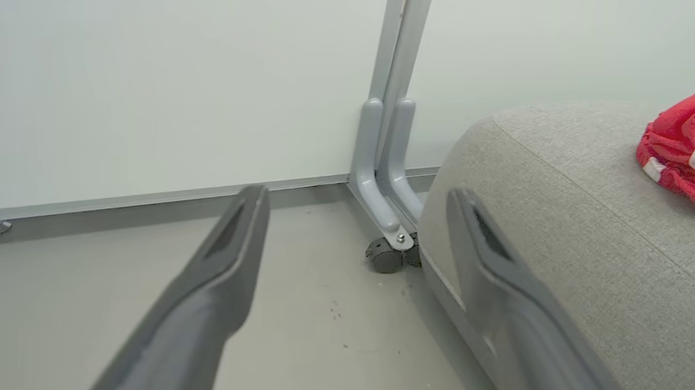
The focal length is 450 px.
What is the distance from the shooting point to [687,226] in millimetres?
390

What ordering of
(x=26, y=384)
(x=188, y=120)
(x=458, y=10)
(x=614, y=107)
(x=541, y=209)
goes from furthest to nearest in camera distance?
1. (x=458, y=10)
2. (x=188, y=120)
3. (x=614, y=107)
4. (x=26, y=384)
5. (x=541, y=209)

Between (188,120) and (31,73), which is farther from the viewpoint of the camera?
(188,120)

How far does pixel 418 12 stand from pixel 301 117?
0.258 meters

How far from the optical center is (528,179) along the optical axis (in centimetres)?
49.1

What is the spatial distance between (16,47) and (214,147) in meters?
0.288

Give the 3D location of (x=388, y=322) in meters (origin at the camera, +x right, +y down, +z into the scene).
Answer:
(0.062, 0.192, 0.685)

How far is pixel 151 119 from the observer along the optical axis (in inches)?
25.39

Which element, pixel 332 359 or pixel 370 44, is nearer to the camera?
pixel 332 359

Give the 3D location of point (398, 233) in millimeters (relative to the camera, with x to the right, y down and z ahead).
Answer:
(87, 65, 766)

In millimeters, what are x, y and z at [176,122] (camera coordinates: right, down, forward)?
(-256, -109, 663)

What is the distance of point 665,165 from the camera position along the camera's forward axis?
42.3 centimetres

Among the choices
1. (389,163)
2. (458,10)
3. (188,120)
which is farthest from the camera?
(389,163)

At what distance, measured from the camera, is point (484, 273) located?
8.1 cm

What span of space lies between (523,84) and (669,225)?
0.584 meters

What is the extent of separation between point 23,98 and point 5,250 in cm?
25.6

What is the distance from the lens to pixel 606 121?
537mm

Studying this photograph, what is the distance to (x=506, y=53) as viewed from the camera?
84.4 cm

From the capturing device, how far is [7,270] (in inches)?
25.10

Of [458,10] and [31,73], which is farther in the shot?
[458,10]

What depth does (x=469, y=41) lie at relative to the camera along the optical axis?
79.3 cm

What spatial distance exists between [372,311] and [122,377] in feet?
2.159

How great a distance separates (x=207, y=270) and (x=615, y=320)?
1.357ft
